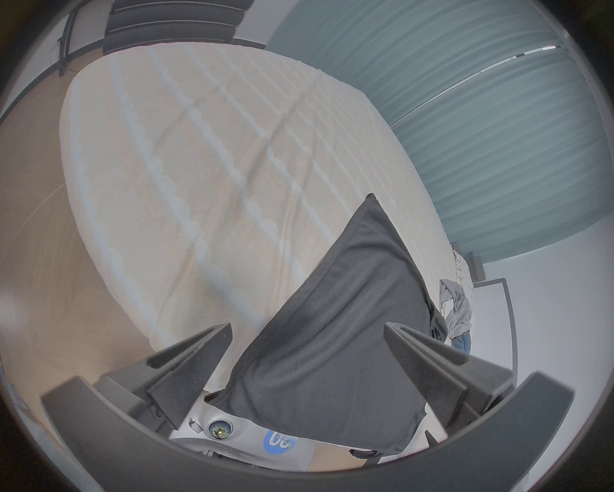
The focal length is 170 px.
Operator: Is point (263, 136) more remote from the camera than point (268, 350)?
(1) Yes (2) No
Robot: (1)
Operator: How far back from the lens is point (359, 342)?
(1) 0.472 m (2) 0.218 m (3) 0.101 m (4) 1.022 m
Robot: (2)
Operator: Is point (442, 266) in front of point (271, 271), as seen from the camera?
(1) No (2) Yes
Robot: (1)
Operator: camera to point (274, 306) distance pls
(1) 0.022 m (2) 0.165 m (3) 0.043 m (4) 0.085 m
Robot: (2)
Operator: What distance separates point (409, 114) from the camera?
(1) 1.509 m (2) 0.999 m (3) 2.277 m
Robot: (2)
